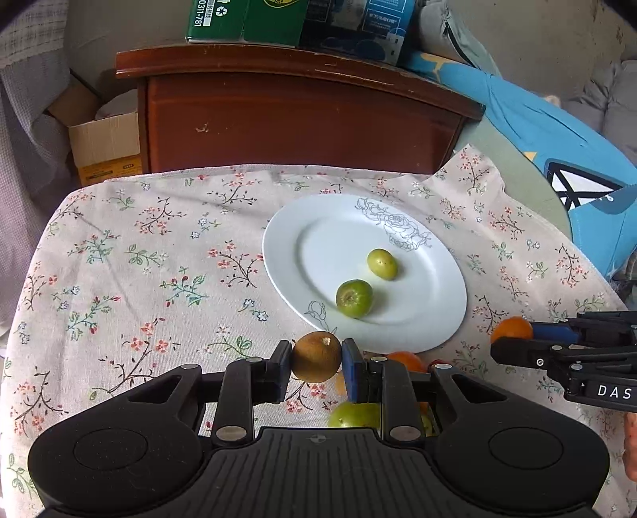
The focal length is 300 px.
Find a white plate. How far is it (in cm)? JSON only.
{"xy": [433, 330], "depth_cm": 23.5}
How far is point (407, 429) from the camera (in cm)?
6.1
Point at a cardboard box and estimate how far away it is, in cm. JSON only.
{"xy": [104, 147], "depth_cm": 32.9}
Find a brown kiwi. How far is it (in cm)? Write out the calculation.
Pixel: (316, 357)
Edges: (316, 331), (316, 383)
Size in pixels = 383 − 331 = 52 px
Physical size ≈ 2.8 cm
Depth = focal length × physical size / size in pixels = 300 × 2.8 / 52 = 16.2 cm
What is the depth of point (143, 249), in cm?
23.9
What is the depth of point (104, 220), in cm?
24.7
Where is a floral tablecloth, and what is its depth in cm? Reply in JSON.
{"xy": [139, 259], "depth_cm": 23.0}
